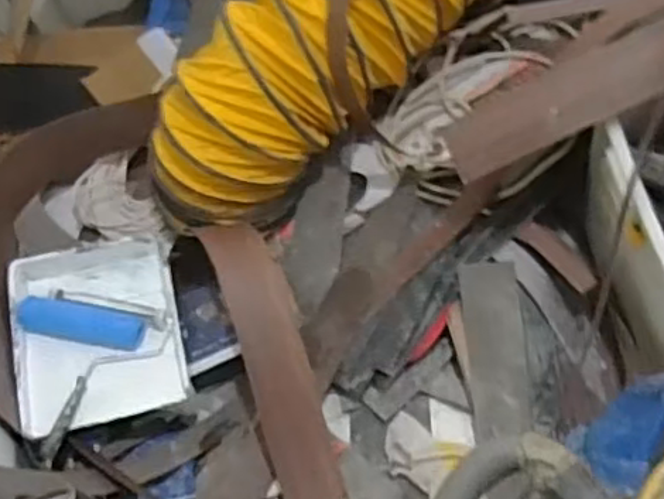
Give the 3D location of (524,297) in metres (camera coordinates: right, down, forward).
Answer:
(0.358, 0.089, 1.514)

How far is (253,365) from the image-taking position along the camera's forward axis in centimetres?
143.3

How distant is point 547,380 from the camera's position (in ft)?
4.887

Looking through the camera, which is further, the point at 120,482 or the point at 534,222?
the point at 534,222

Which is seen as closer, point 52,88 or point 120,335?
point 120,335

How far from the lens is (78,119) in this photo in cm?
187.6

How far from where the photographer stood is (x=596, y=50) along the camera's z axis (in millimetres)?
1337

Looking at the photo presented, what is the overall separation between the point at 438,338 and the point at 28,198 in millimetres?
944

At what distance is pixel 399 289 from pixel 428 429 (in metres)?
0.261

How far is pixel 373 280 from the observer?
5.116 feet

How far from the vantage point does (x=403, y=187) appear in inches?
64.58

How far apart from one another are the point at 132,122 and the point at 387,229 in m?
0.713

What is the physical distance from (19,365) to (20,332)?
6.4 centimetres

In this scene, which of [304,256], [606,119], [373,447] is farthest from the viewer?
[304,256]

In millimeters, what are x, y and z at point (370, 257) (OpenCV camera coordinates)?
(77, 16, 1616)

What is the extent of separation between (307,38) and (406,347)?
0.605 meters

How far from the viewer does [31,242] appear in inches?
67.44

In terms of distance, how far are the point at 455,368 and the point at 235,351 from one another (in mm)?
413

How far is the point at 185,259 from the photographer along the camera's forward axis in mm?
1613

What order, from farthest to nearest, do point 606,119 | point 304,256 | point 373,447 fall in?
point 304,256
point 373,447
point 606,119

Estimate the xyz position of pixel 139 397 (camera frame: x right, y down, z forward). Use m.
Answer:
(-0.337, 0.258, 1.450)

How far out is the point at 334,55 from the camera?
1.495m

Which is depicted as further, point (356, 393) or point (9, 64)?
point (9, 64)
